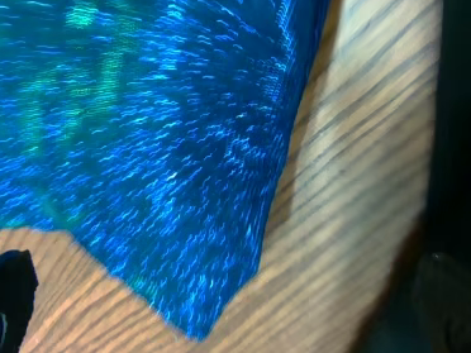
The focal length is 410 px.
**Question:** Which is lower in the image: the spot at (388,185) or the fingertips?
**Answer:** The fingertips are lower in the image.

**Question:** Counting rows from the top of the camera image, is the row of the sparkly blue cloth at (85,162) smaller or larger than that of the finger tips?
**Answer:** The row number is smaller for the sparkly blue cloth at (85,162).

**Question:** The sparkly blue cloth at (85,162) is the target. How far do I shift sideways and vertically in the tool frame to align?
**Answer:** It's 7.3cm left and 3.6cm down in the gripper's frame.

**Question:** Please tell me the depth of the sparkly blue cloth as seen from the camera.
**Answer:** I'd say 21.3cm.

